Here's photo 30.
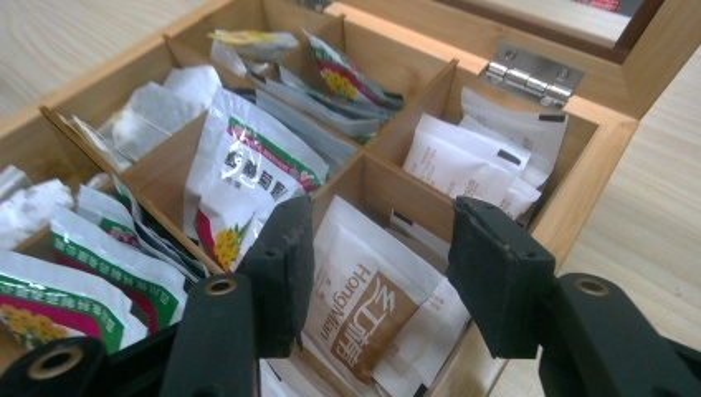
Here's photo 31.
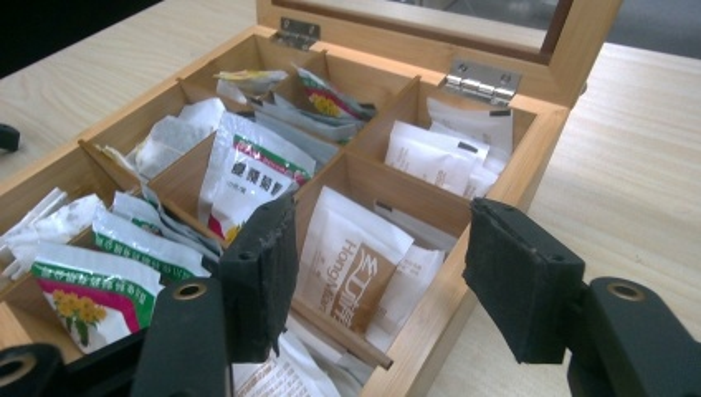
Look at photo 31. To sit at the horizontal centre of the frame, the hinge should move left.
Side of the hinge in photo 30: right.
